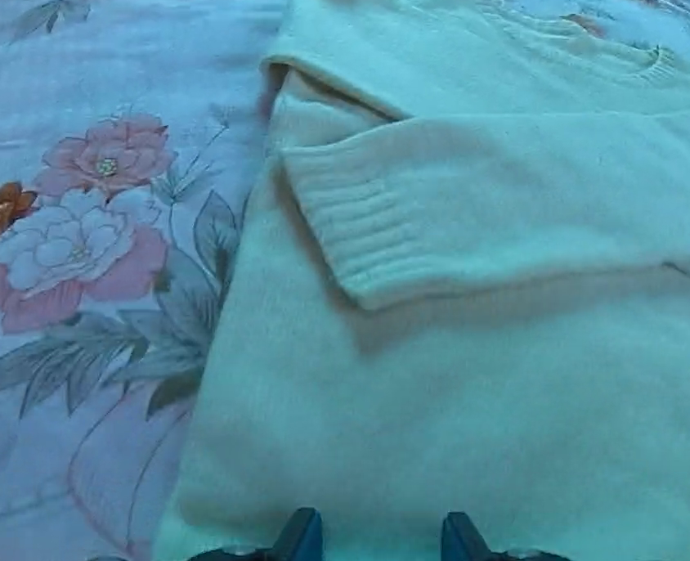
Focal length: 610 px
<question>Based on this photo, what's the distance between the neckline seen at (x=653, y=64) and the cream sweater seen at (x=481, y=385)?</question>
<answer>~356mm</answer>
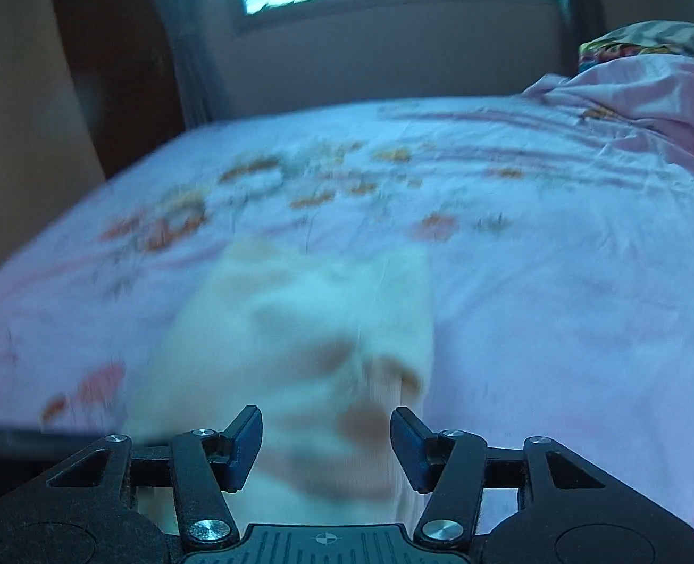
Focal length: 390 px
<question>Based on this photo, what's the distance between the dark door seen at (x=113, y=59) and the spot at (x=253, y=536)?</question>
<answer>~2723mm</answer>
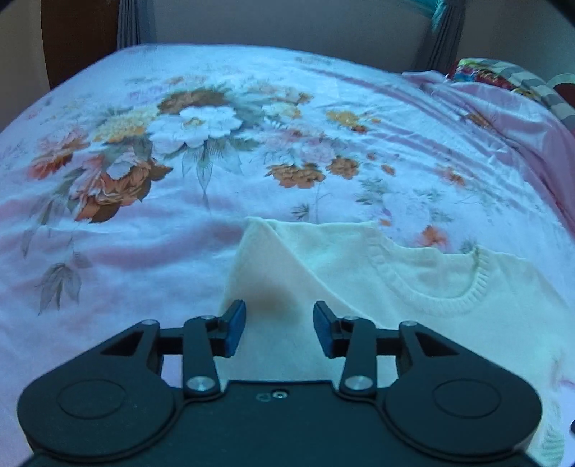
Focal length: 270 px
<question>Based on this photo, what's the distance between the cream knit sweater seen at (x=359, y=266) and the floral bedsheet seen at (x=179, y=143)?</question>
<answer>~259mm</answer>
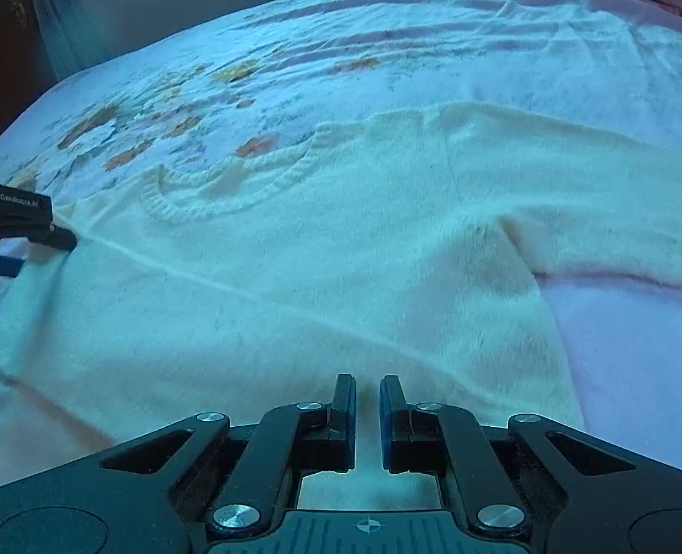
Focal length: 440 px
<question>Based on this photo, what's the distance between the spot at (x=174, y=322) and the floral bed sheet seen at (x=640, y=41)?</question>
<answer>~536mm</answer>
